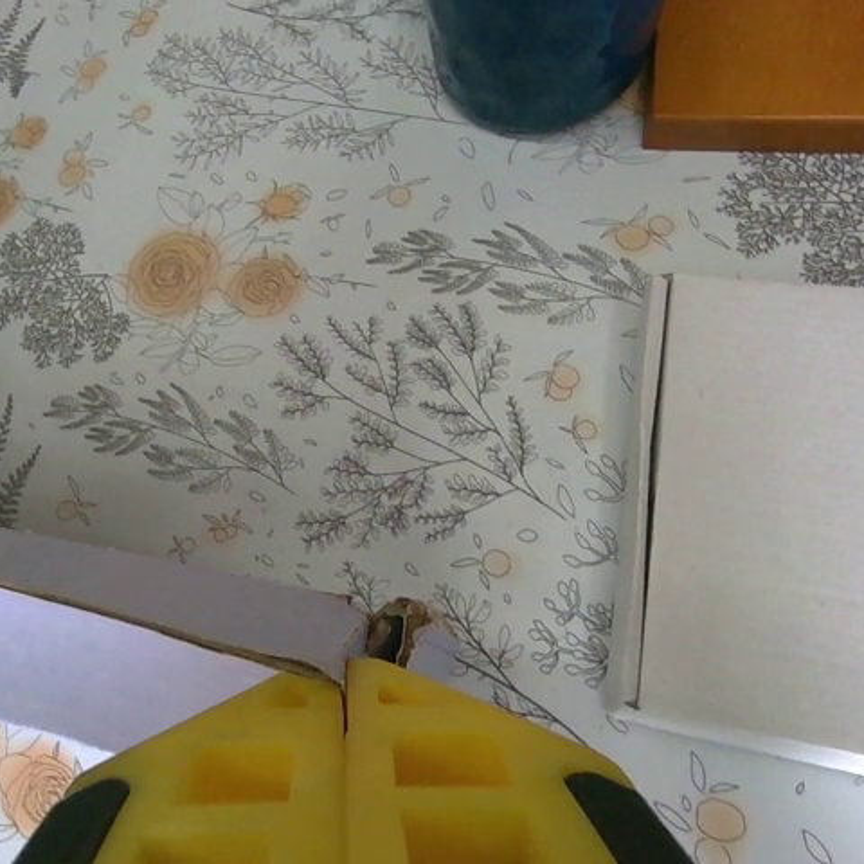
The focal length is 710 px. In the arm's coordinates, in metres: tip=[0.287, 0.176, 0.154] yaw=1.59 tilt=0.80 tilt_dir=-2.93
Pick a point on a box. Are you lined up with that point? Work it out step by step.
Box: at (760, 603)
Going straight down, the gripper lands at: (429, 690)
Offset right in the image: about 0.091 m
Offset up in the image: about 0.020 m
Image right, in the arm's axes = (cos(yaw), sin(yaw)) = (cos(1.59), sin(1.59)) = (-0.019, 1.000)
Image up, in the arm's axes = (-sin(yaw), cos(yaw)) = (-1.000, -0.019)
Move = offset right * image right + offset up * image up = 0.091 * (-0.019, 1.000) + 0.020 * (-1.000, -0.019) = (-0.022, 0.091) m
New position = tip + move = (0.287, 0.176) + (-0.022, 0.091) = (0.265, 0.267) m
Length of the move = sqrt((-0.022)^2 + 0.091^2) = 0.094 m
Lined up (within 0.02 m)? 0.094 >= 0.02, so no
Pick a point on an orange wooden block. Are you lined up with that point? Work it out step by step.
Orange wooden block: at (753, 72)
Going straight down, the gripper lands at: (429, 690)
Offset right in the image: about 0.130 m
Offset up in the image: about 0.204 m
Image right, in the arm's axes = (cos(yaw), sin(yaw)) = (cos(1.59), sin(1.59)) = (-0.019, 1.000)
Image up, in the arm's axes = (-sin(yaw), cos(yaw)) = (-1.000, -0.019)
Move = offset right * image right + offset up * image up = 0.130 * (-0.019, 1.000) + 0.204 * (-1.000, -0.019) = (-0.206, 0.126) m
New position = tip + move = (0.287, 0.176) + (-0.206, 0.126) = (0.081, 0.302) m
Length of the move = sqrt((-0.206)^2 + 0.126^2) = 0.241 m
Lined up (within 0.02 m)? 0.241 >= 0.02, so no
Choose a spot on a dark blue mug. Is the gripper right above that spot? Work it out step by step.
Dark blue mug: at (524, 67)
Going straight down, the gripper lands at: (429, 690)
Offset right in the image: about 0.049 m
Offset up in the image: about 0.201 m
Image right, in the arm's axes = (cos(yaw), sin(yaw)) = (cos(1.59), sin(1.59)) = (-0.019, 1.000)
Image up, in the arm's axes = (-sin(yaw), cos(yaw)) = (-1.000, -0.019)
Move = offset right * image right + offset up * image up = 0.049 * (-0.019, 1.000) + 0.201 * (-1.000, -0.019) = (-0.202, 0.045) m
New position = tip + move = (0.287, 0.176) + (-0.202, 0.045) = (0.085, 0.221) m
Length of the move = sqrt((-0.202)^2 + 0.045^2) = 0.207 m
Lined up (within 0.02 m)? 0.207 >= 0.02, so no
